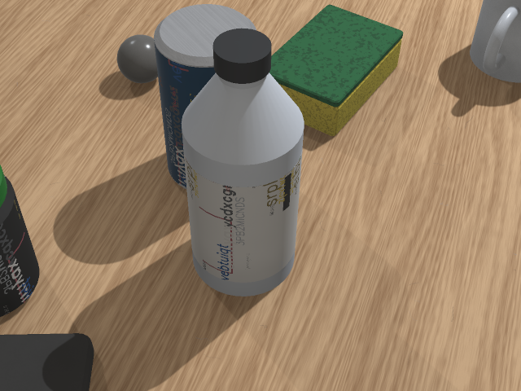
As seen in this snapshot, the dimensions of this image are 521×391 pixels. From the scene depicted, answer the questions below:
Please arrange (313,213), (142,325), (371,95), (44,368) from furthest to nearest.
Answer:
(371,95) > (313,213) > (142,325) > (44,368)

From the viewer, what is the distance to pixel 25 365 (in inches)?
17.04

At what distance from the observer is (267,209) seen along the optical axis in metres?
0.426

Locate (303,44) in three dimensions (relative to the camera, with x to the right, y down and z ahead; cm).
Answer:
(3.5, -12.3, 61.0)

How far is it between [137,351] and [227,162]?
13.8 cm

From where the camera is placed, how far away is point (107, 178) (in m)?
0.553

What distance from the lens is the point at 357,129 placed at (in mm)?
594

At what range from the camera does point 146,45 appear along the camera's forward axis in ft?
1.982

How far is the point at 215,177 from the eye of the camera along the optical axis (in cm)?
40.7

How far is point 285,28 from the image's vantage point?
2.256 ft

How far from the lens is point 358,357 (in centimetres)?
45.3

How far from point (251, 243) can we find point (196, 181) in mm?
53

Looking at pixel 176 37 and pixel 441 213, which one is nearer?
pixel 176 37

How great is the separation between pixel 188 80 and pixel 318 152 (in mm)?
148

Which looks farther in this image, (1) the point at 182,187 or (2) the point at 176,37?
(1) the point at 182,187

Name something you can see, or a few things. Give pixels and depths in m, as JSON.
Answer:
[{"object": "mug", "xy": [510, 46], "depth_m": 0.615}, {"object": "ball", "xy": [137, 59], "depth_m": 0.601}]

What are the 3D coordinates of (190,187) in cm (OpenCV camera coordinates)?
(-4.1, -0.5, 43.6)

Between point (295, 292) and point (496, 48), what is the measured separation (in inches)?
10.22
